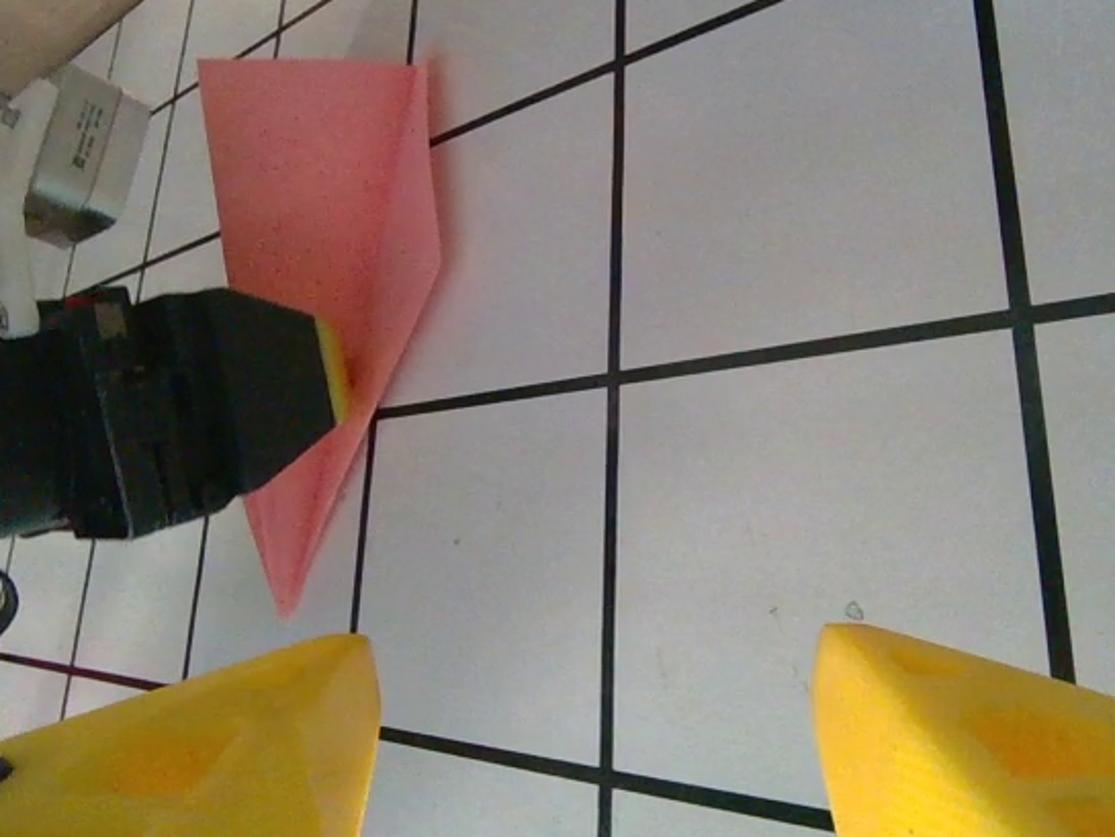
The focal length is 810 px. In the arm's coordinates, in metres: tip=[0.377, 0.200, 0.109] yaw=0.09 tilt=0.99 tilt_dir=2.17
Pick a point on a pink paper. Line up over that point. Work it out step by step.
Pink paper: pixel (316, 140)
Going straight down, the gripper lands at: (869, 671)
Offset right in the image ≈ -0.164 m
Offset up in the image ≈ 0.184 m
Image right, in the arm's axes = (cos(yaw), sin(yaw)) = (cos(0.09), sin(0.09)) = (0.996, 0.090)
Image up, in the arm's axes = (-sin(yaw), cos(yaw)) = (-0.090, 0.996)
Move = offset right × image right + offset up × image up = -0.164 × (0.996, 0.090) + 0.184 × (-0.090, 0.996) = (-0.180, 0.169) m
New position = tip + move = (0.377, 0.200) + (-0.180, 0.169) = (0.197, 0.369) m
Length of the move = √((-0.180)² + 0.169²) = 0.247 m
Lined up already (within 0.02 m)? 0.247 ≥ 0.02, so no
